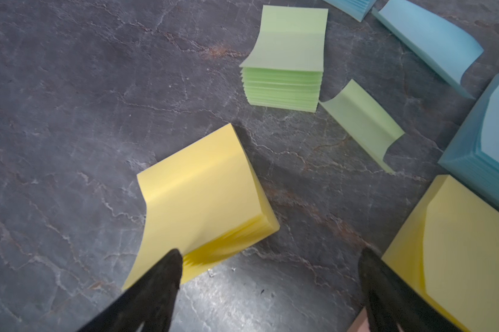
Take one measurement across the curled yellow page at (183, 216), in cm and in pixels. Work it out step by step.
Real size ≈ 7.9 cm
Edge pixels: (154, 165), (211, 267)
Apparent size = √((211 − 154)² + (267 − 165)²) = 117 px
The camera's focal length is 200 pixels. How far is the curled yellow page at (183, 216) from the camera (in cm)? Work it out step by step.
Distance from the camera = focal length × real size / apparent size = 200 × 7.9 / 117 = 13.5 cm
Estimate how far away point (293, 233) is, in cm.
13.8
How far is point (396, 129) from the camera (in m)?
0.139
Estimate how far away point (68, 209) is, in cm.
15.5
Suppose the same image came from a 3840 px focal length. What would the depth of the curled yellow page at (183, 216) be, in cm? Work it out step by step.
Distance from the camera = focal length × real size / apparent size = 3840 × 7.9 / 117 = 259.3 cm
